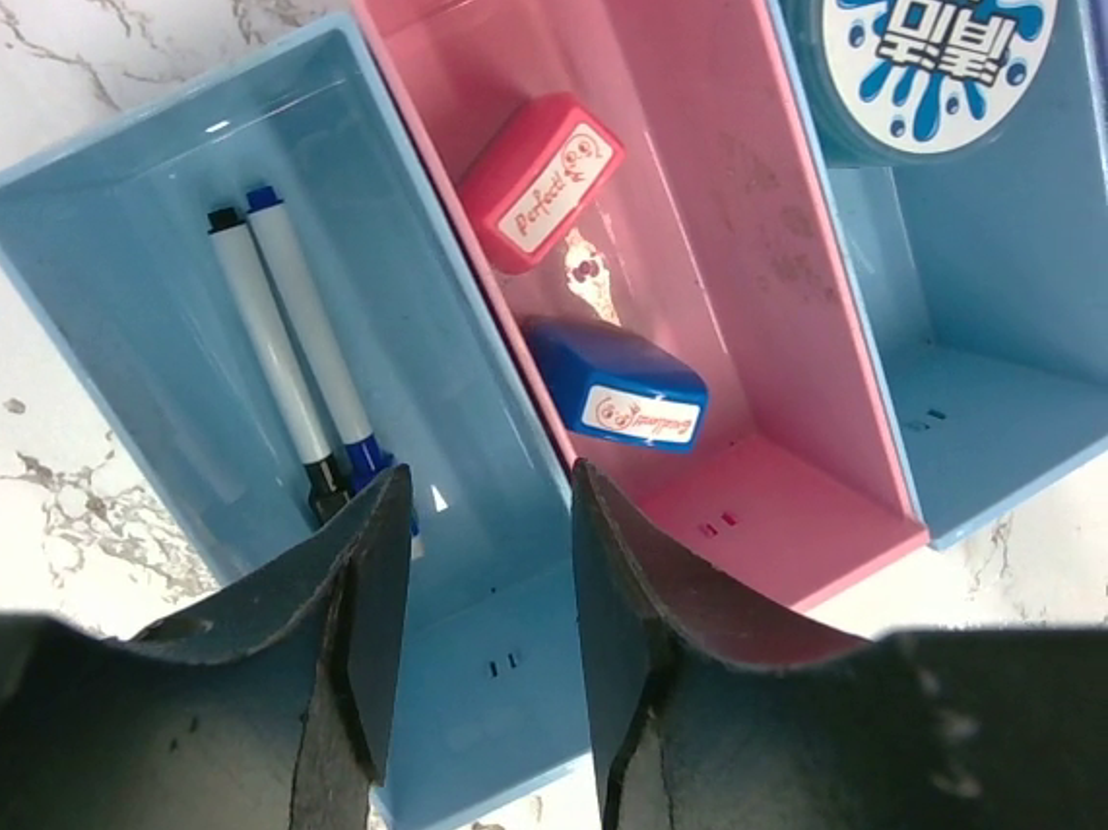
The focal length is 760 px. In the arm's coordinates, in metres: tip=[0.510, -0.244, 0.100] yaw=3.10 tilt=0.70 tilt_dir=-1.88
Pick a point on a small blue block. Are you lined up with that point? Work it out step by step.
Small blue block: at (618, 388)
Going straight down, the gripper lands at: (435, 393)
Offset right in the picture ~ 0.038 m
Offset up in the picture ~ 0.011 m
Picture right, in the arm's axes = (cos(yaw), sin(yaw)) = (cos(3.10), sin(3.10)) = (-0.999, 0.042)
Picture up, in the arm's axes = (-sin(yaw), cos(yaw)) = (-0.042, -0.999)
Move = offset right * picture right + offset up * picture up = 0.038 * (-0.999, 0.042) + 0.011 * (-0.042, -0.999) = (-0.038, -0.009) m
Goal = tip + move = (0.510, -0.244) + (-0.038, -0.009) = (0.472, -0.253) m
Distance to move = sqrt((-0.038)**2 + (-0.009)**2) = 0.039 m
Lined up (within 0.02 m)? 0.039 >= 0.02, so no
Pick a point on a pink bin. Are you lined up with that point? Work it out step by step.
Pink bin: at (701, 249)
Going straight down, the gripper lands at: (435, 393)
Offset right in the picture ~ 0.079 m
Offset up in the picture ~ 0.041 m
Picture right, in the arm's axes = (cos(yaw), sin(yaw)) = (cos(3.10), sin(3.10)) = (-0.999, 0.042)
Picture up, in the arm's axes = (-sin(yaw), cos(yaw)) = (-0.042, -0.999)
Move = offset right * picture right + offset up * picture up = 0.079 * (-0.999, 0.042) + 0.041 * (-0.042, -0.999) = (-0.081, -0.038) m
Goal = tip + move = (0.510, -0.244) + (-0.081, -0.038) = (0.429, -0.282) m
Distance to move = sqrt((-0.081)**2 + (-0.038)**2) = 0.089 m
Lined up (within 0.02 m)? 0.089 >= 0.02, so no
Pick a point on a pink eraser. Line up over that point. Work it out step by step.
Pink eraser: at (540, 171)
Going straight down, the gripper lands at: (435, 393)
Offset right in the picture ~ 0.016 m
Offset up in the picture ~ 0.061 m
Picture right, in the arm's axes = (cos(yaw), sin(yaw)) = (cos(3.10), sin(3.10)) = (-0.999, 0.042)
Picture up, in the arm's axes = (-sin(yaw), cos(yaw)) = (-0.042, -0.999)
Move = offset right * picture right + offset up * picture up = 0.016 * (-0.999, 0.042) + 0.061 * (-0.042, -0.999) = (-0.019, -0.060) m
Goal = tip + move = (0.510, -0.244) + (-0.019, -0.060) = (0.491, -0.304) m
Distance to move = sqrt((-0.019)**2 + (-0.060)**2) = 0.063 m
Lined up before moving (within 0.02 m)? 0.063 >= 0.02, so no
